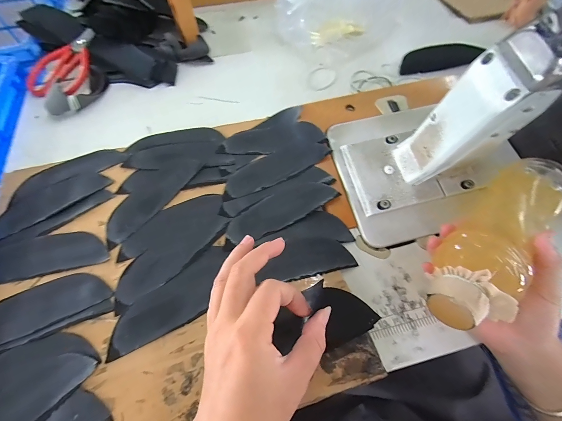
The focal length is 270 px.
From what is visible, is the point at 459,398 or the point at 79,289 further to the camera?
the point at 459,398

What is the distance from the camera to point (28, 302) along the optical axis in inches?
11.51

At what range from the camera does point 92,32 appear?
0.47 metres

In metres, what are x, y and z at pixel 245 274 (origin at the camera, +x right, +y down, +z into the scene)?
(-0.026, 0.046, 0.195)

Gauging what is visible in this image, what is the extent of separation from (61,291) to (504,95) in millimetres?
459

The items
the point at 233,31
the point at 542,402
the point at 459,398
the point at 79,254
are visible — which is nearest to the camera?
the point at 542,402

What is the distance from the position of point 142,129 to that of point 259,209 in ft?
0.77

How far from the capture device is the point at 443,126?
0.892 feet

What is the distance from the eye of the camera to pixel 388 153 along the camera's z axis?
34.7 centimetres

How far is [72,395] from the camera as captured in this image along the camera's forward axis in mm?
249

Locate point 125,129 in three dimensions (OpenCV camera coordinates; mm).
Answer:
(-237, -124, 413)

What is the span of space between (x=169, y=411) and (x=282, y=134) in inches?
13.09

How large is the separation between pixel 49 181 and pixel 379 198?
1.411 ft

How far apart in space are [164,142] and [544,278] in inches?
17.77

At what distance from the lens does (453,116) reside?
25.7 cm

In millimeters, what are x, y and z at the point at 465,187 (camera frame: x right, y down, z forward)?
(234, -29, 343)

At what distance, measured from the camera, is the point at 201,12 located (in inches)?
23.18

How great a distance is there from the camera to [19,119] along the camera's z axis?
0.43 meters

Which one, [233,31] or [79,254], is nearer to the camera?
[79,254]

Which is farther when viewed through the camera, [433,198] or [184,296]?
[433,198]

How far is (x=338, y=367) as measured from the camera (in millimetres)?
258

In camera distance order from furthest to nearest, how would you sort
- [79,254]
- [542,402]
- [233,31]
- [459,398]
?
1. [233,31]
2. [459,398]
3. [79,254]
4. [542,402]

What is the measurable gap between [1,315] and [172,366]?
0.20 m
